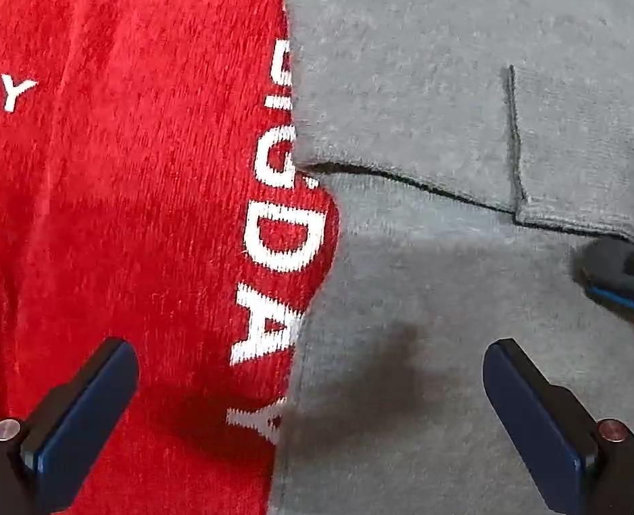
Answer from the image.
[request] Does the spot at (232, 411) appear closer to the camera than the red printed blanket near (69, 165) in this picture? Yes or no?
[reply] Yes.
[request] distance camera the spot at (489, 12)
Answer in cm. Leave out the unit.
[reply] 18.2
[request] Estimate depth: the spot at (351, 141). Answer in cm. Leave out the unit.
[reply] 15.6
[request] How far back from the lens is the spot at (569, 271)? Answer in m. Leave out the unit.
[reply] 0.165
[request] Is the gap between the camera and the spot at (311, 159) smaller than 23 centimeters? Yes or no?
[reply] Yes.
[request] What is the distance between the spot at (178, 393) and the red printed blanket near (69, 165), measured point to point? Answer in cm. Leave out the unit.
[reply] 13.1
